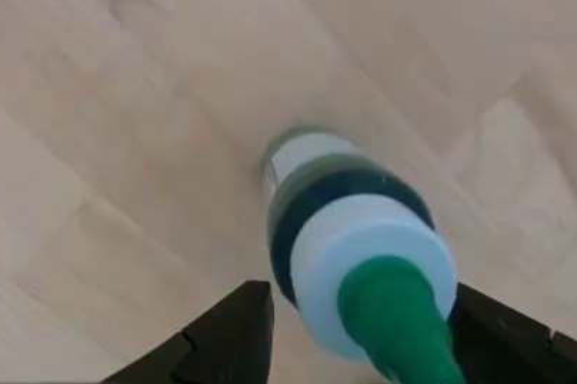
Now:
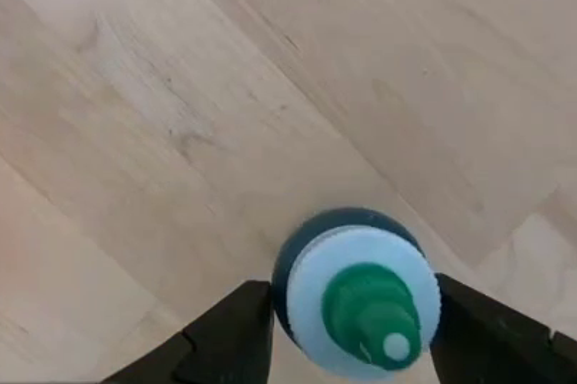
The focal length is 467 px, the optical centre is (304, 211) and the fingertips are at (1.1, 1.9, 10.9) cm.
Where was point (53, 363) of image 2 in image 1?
out of view
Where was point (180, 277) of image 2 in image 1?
[120, 166]
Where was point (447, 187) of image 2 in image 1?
[417, 66]
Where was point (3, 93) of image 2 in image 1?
out of view
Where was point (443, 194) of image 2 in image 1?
[412, 74]
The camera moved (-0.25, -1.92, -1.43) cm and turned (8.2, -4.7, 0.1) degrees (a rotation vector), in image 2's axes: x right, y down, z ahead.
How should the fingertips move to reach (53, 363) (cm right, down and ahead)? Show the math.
Match in image 1: out of view, so can't triangulate
Depth ≈ 18.2 cm
Right of the camera = (x - centre x) × depth / focal length = (53 - 304) × 18.2 / 467 = -9.8 cm
Down from the camera = (y - centre y) × depth / focal length = (363 - 211) × 18.2 / 467 = 5.9 cm
Offset = (right, down, depth) - fingertips = (-9.8, 5.9, 18.2) - (1.1, 1.9, 10.9) = (-10.9, 4.0, 7.3) cm
Between the fingers? no
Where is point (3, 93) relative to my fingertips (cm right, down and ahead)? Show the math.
Match in image 1: out of view, so can't triangulate
Depth ≈ 16.7 cm
Right of the camera ≈ -10.9 cm
Down from the camera ≈ -4.3 cm
Offset = (right, down, depth) - fingertips = (-10.9, -4.3, 16.7) - (1.1, 1.9, 10.9) = (-12.0, -6.2, 5.8) cm
Between the fingers? no
